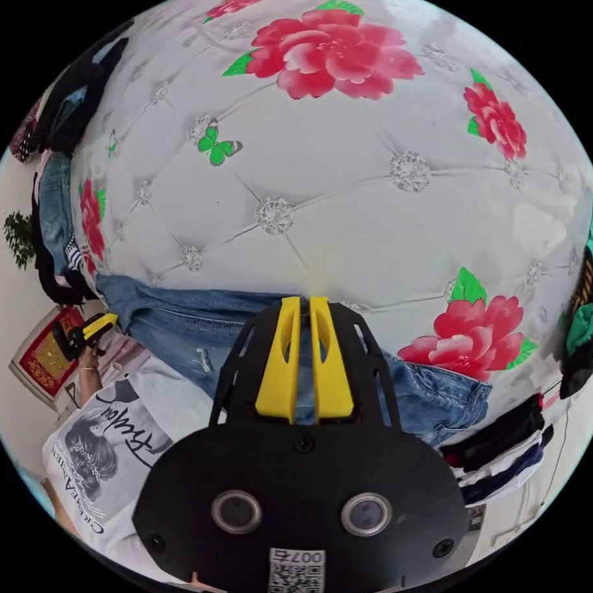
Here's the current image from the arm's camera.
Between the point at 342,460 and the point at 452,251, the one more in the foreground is the point at 342,460.
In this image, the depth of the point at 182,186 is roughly 16 centimetres.
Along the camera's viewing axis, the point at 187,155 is 14 centimetres out.
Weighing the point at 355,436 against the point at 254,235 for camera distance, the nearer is the point at 355,436.
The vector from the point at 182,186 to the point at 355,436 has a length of 25 centimetres.
